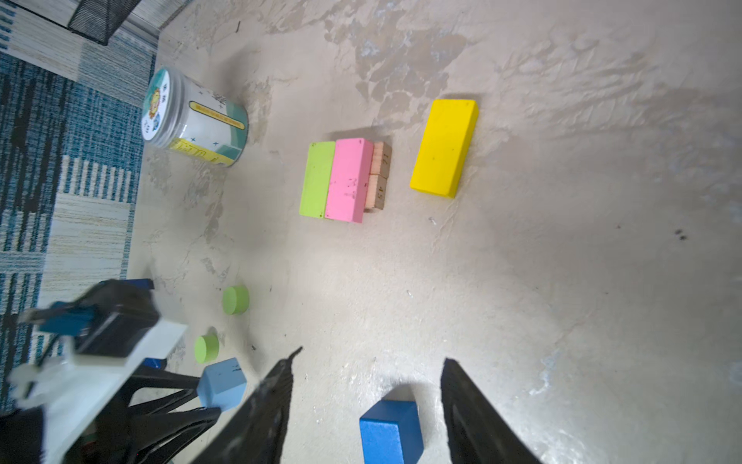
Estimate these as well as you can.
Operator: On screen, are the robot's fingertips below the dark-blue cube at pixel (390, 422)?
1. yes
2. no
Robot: 2.
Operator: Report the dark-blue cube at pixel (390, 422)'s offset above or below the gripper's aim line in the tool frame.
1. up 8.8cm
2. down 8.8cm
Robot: 2.
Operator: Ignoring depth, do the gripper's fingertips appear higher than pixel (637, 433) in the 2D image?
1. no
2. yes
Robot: 2.
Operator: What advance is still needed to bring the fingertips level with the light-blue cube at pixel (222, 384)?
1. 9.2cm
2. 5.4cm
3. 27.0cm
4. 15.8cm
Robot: 1.
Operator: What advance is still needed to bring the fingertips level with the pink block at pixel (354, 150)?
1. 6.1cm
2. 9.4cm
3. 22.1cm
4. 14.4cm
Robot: 4.
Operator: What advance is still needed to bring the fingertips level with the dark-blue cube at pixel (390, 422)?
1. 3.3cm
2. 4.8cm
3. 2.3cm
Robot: 1.
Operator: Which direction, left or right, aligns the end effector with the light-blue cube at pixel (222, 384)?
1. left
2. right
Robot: 1.
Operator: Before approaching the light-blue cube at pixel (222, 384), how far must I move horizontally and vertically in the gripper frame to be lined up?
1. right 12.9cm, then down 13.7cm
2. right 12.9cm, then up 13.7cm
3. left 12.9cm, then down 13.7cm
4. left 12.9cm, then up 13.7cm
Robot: 3.
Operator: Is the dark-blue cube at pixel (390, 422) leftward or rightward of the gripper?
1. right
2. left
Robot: 1.
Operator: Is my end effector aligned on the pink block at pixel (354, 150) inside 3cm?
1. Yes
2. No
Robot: 2.
